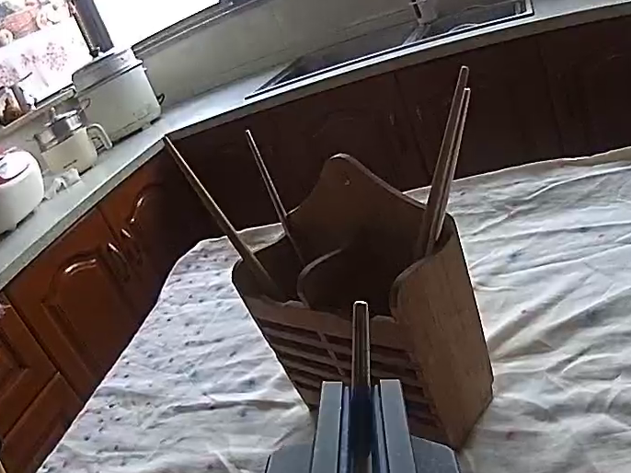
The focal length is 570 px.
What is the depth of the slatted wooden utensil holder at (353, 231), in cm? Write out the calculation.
Actual span ~ 18.7 cm
Edges: (269, 245), (492, 381)
Span in pixels = sqrt((492 - 269)**2 + (381 - 245)**2) = 261 px
Distance from the camera = focal length * actual span / span in pixels = 570 * 18.7 / 261 = 40.8 cm
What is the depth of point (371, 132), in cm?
142.9
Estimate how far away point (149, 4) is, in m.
2.17
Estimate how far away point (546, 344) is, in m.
0.41
